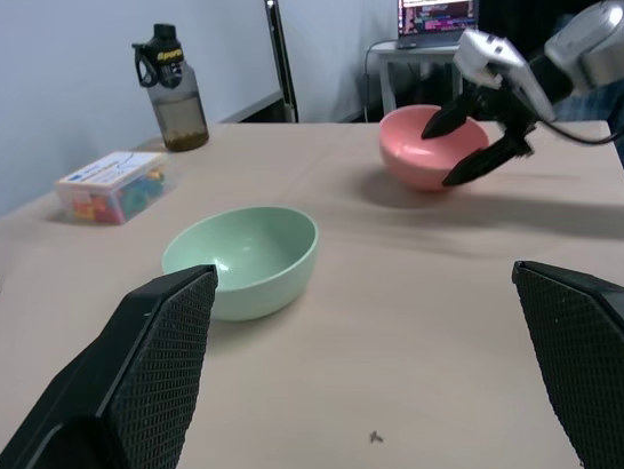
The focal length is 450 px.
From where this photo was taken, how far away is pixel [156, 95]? 78.1 cm
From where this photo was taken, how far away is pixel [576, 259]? 37.7 cm
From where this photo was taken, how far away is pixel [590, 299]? 7.3 cm
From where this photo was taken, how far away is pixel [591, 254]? 37.9 cm
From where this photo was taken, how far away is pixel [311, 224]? 38.7 cm
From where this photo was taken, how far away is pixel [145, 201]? 62.7 cm
